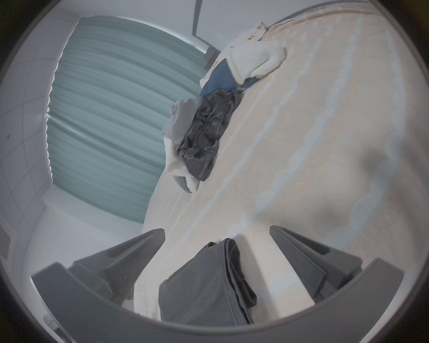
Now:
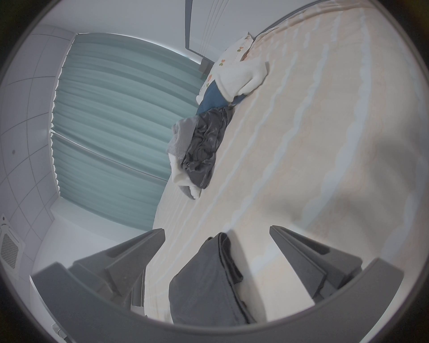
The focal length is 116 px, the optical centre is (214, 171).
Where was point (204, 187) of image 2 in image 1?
[203, 179]
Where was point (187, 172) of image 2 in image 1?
[184, 160]
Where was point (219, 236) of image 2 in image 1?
[225, 243]
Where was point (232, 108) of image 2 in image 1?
[241, 92]
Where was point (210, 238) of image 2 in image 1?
[211, 243]
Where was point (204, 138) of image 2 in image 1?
[207, 122]
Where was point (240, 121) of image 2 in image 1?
[251, 105]
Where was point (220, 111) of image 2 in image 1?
[228, 94]
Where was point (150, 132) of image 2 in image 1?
[147, 120]
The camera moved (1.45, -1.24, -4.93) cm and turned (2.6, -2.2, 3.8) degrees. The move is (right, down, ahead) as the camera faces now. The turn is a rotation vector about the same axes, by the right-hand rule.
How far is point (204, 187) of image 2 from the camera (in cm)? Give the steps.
In image 1: (203, 179)
Lens distortion: small
With the camera's turn undone = (203, 179) rotated by (-2.6, 2.2, -3.8) degrees = (208, 185)
Disparity in x = 208 - 204 = 4 px, too small to triangulate
Depth by eye ~ 31.4 cm
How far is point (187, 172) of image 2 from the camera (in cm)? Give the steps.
In image 1: (184, 160)
Lens distortion: small
With the camera's turn undone = (184, 160) rotated by (-2.6, 2.2, -3.8) degrees = (188, 167)
Disparity in y = 167 - 172 = -5 px, too small to triangulate
Depth by eye ~ 32.4 cm
